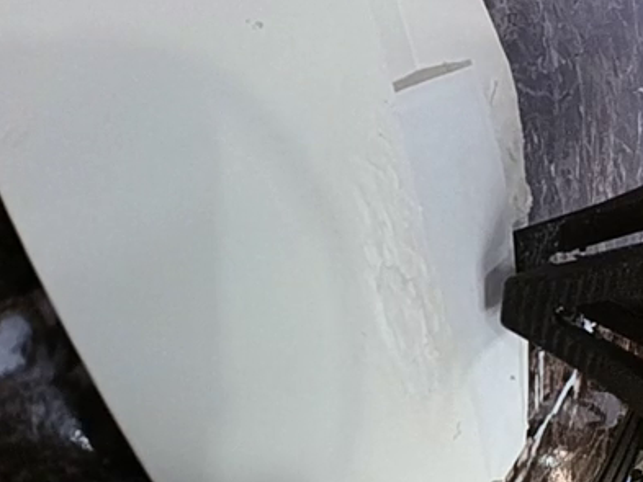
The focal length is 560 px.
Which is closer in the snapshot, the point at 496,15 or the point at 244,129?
the point at 244,129

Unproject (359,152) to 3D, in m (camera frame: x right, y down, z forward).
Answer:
(0.008, -0.019, 0.118)

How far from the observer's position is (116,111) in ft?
0.26

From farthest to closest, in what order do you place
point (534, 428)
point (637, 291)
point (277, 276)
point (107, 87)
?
point (534, 428) > point (637, 291) > point (277, 276) > point (107, 87)

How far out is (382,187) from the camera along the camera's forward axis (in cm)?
12.4

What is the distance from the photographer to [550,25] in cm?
22.6

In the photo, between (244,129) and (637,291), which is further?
(637,291)

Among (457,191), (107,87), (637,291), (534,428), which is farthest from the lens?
(534,428)

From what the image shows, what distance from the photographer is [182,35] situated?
3.40 inches

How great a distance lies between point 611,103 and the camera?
0.993ft

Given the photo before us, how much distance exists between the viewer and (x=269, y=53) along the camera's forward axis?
10.0cm

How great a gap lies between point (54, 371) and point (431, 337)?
0.09 m

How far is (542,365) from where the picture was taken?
21.0cm

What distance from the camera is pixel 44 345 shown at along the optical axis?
0.234 ft

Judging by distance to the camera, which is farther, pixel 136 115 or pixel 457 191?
pixel 457 191

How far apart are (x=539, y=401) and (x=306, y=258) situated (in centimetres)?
15.0

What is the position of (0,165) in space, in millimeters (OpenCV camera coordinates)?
(-42, -11, 66)

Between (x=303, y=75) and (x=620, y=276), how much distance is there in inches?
3.62

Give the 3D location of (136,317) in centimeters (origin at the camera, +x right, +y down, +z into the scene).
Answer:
(-2.8, 1.2, 8.1)

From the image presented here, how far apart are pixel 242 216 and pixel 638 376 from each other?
0.12m

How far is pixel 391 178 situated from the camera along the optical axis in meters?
0.13

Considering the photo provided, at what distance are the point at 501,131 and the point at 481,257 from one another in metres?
0.04

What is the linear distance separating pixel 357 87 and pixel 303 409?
0.07 meters
